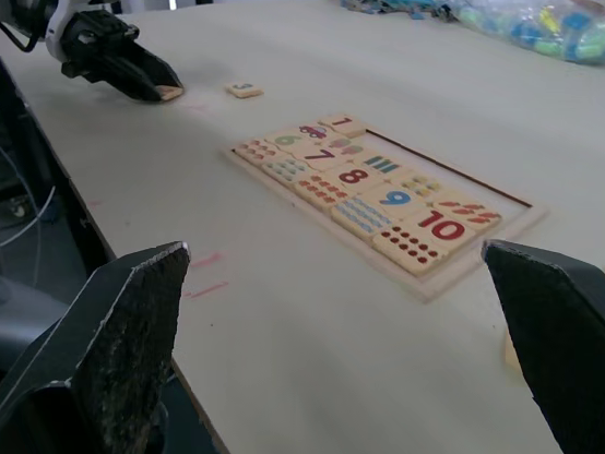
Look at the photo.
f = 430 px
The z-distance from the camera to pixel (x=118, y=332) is 6.5 cm.
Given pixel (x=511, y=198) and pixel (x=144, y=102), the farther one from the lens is pixel (x=144, y=102).
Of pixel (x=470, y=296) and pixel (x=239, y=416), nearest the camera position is pixel (x=239, y=416).
